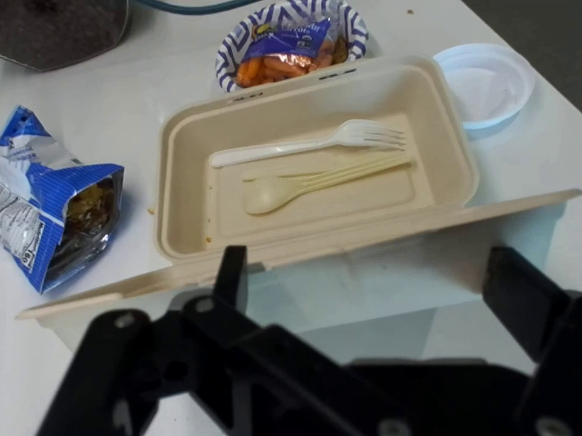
I need the actual distance from the point at x=506, y=252 to the point at x=88, y=135, not the on-screen one.
490 millimeters

Now determine: the point at x=16, y=369 or the point at x=506, y=252, which is farther from the camera?
the point at x=16, y=369

So how far away from us is the point at x=408, y=327 in this picture?
307 millimeters

Work out which of the point at x=382, y=182 and the point at x=88, y=135 is closer to the camera.
the point at x=382, y=182

At what distance from the camera does the point at x=118, y=261 appear?
401 millimeters

